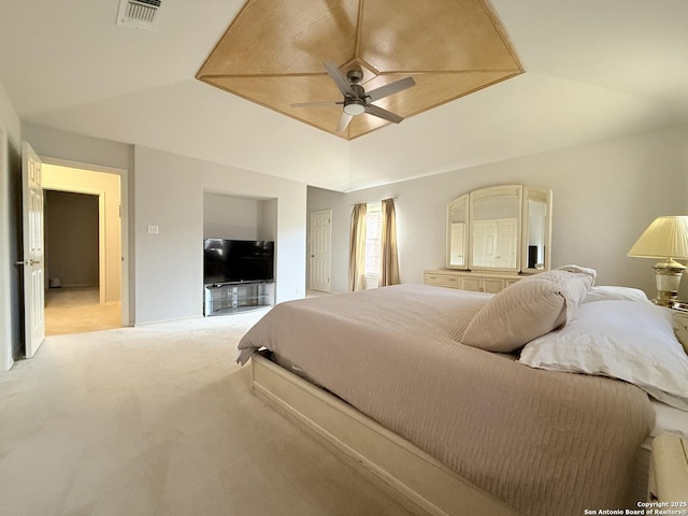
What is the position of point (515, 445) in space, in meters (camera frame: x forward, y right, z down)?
(0.92, 0.54, 0.60)

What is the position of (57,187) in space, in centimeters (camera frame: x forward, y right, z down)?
(457, -451, -111)

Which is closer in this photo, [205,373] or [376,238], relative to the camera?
[205,373]

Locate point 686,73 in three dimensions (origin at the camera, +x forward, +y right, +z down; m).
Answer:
(2.18, 2.57, -1.38)

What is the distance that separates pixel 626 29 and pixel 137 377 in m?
4.34

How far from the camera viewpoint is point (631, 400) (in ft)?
2.69

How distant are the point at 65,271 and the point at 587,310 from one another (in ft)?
31.6

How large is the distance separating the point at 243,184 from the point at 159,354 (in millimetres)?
2927

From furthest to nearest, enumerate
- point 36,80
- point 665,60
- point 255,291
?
1. point 255,291
2. point 36,80
3. point 665,60

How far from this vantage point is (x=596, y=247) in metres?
3.43

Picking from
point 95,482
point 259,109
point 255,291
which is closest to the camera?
point 95,482

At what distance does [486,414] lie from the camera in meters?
0.99

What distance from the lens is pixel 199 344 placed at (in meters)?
3.22

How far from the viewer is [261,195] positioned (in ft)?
16.9

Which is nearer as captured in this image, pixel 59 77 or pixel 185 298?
pixel 59 77

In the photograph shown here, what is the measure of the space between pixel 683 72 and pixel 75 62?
469 cm

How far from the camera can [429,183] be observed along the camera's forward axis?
498 centimetres

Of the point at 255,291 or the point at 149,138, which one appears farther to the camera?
the point at 255,291

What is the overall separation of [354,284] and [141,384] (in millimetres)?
4301

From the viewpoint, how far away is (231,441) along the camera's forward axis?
5.33ft

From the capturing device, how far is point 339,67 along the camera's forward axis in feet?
9.31

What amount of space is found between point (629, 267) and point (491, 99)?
2.40 metres

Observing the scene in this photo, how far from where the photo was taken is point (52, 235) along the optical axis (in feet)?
22.5
